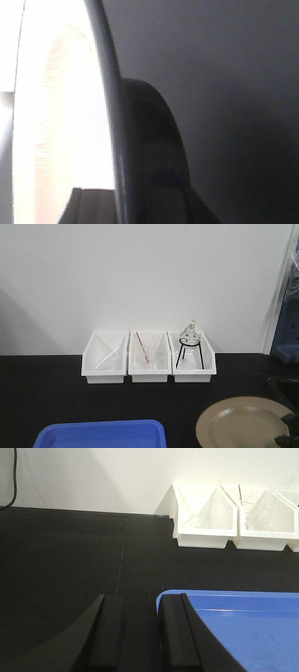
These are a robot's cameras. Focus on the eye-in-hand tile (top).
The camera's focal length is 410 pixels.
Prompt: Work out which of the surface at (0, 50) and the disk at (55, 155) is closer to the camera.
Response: The disk at (55, 155)

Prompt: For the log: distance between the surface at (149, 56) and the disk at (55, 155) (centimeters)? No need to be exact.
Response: 12 cm

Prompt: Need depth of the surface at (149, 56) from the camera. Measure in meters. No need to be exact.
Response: 0.31 m

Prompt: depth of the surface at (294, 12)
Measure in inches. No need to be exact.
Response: 9 in

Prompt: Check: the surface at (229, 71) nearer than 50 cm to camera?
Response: Yes

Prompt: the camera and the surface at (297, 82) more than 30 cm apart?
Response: No

